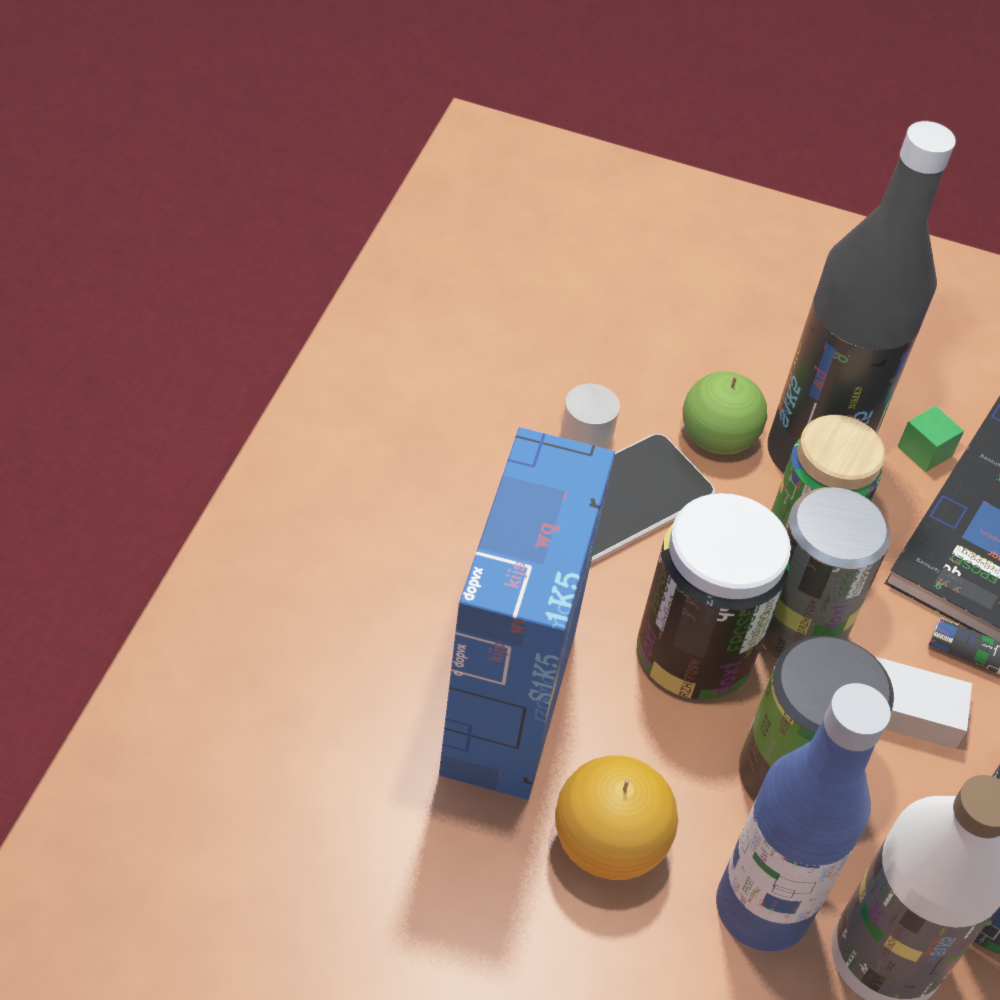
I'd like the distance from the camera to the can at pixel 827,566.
1024 mm

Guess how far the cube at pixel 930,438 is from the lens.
1219 mm

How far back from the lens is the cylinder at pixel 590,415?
1199 mm

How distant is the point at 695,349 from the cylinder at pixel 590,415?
147 mm

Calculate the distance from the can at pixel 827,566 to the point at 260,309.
1502 mm

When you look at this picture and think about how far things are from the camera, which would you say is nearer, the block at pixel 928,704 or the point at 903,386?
The block at pixel 928,704

